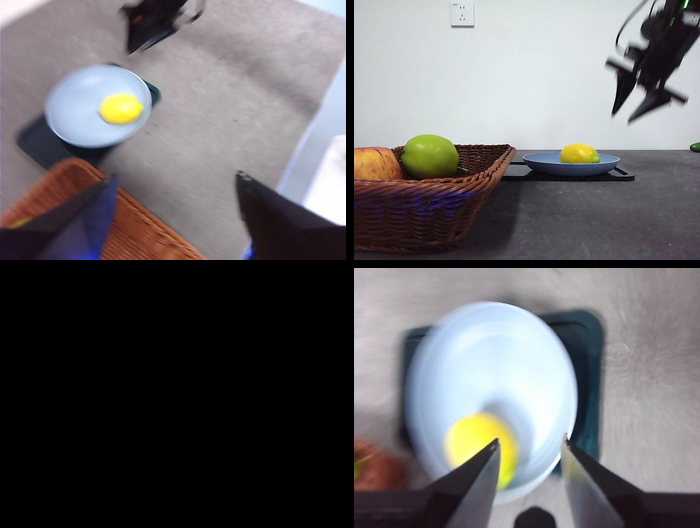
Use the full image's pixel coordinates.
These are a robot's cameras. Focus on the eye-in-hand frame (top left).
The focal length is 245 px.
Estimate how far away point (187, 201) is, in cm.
41.9
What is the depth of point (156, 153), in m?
0.468
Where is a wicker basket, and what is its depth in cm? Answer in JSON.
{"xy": [60, 197], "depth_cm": 39.4}
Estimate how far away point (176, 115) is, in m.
0.517
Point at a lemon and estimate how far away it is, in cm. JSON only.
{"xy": [122, 108], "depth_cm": 45.1}
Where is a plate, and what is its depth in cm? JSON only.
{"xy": [73, 120], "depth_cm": 49.9}
